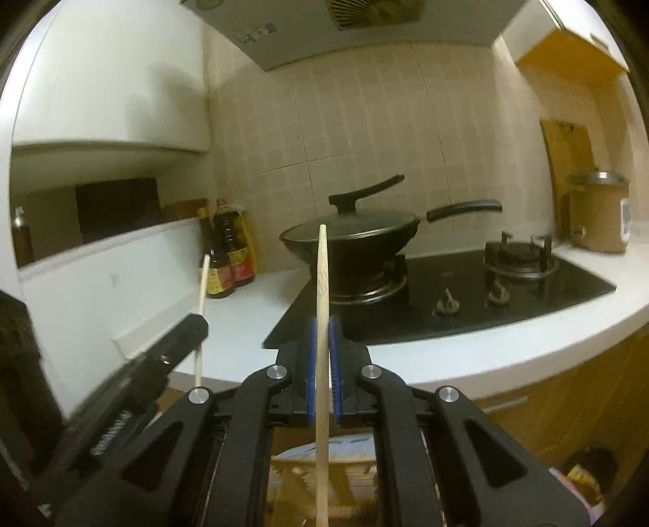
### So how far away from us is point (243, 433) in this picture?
Point (243, 433) sits about 5.1 cm away.

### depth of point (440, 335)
Looks like 32.8 cm.

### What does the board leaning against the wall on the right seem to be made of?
It seems to be made of wood.

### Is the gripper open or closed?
It is nearly closed, with its jaws around a thin stick.

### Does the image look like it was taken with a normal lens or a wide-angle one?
A wide-angle lens

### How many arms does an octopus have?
Eight

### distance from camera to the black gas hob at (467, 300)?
About 39.8 cm from the camera.

